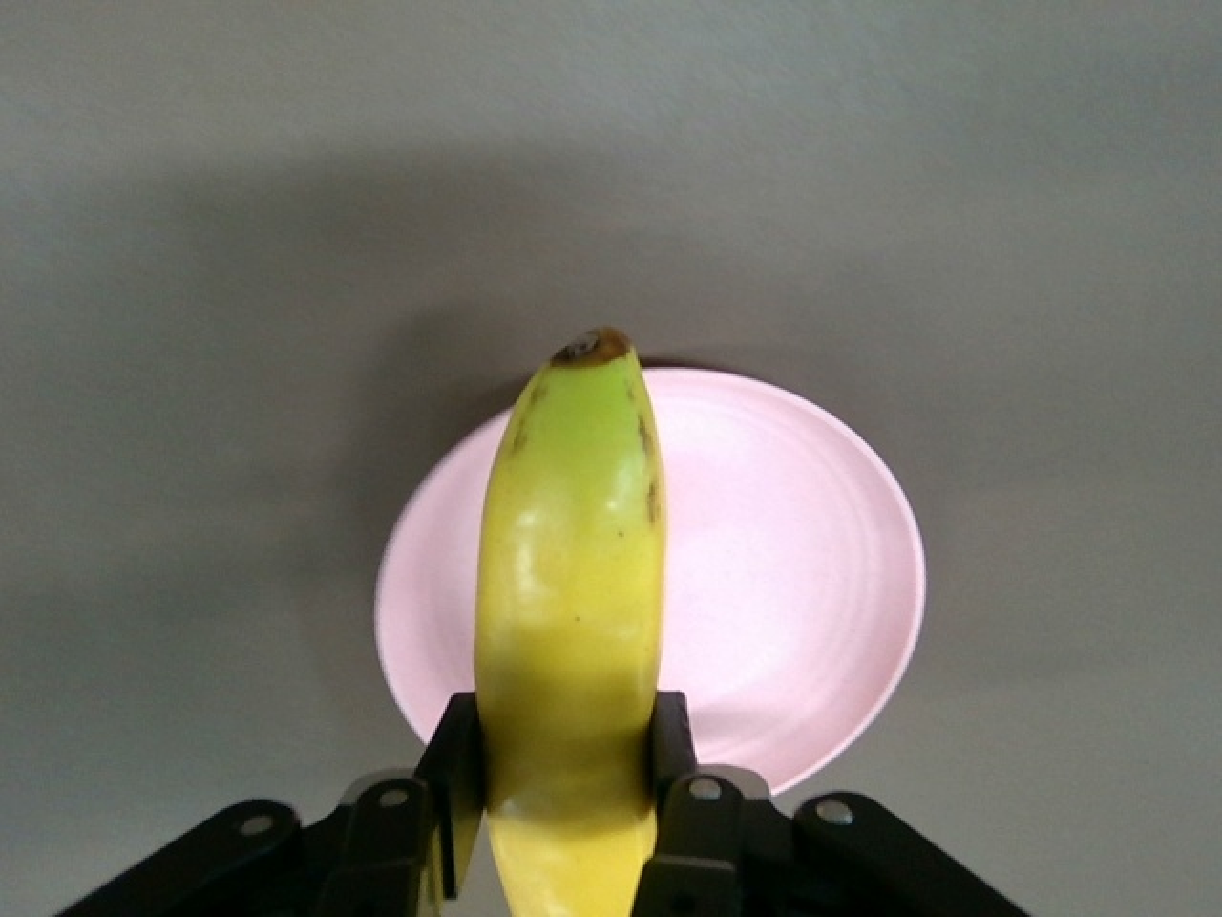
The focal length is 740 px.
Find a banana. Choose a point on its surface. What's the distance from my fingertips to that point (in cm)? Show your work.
Where the fingertips would meet: at (567, 730), depth ≈ 16.4 cm
Banana: at (575, 505), depth ≈ 12.6 cm
Forward = object depth − fingertip depth = 12.6 − 16.4 = -3.8 cm
Right of the fingertips ≈ 0.4 cm
Down from the fingertips ≈ -5.2 cm
Total distance = √(forward² + right² + down²) = √((-3.8)² + 0.4² + (-5.2)²) = 6.5 cm
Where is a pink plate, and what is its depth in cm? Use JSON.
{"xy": [795, 562], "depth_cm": 28.2}
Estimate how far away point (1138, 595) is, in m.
0.310
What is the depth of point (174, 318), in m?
0.234
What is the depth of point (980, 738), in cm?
33.5
